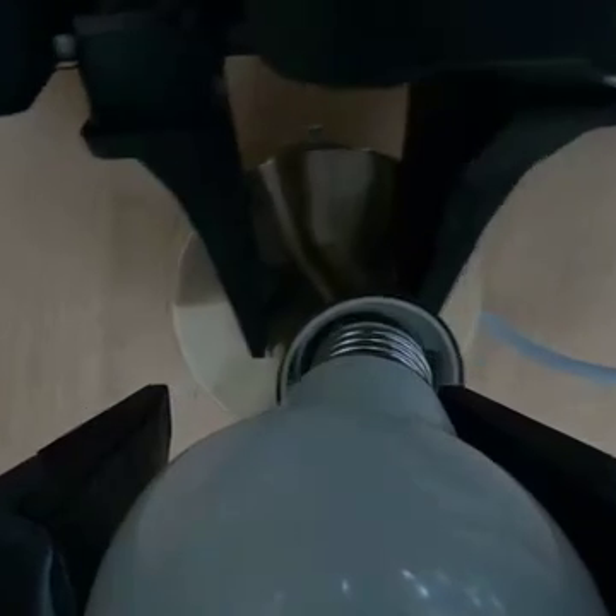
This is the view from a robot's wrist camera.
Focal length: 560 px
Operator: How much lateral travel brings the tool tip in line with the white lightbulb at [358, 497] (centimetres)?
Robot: right by 0.1
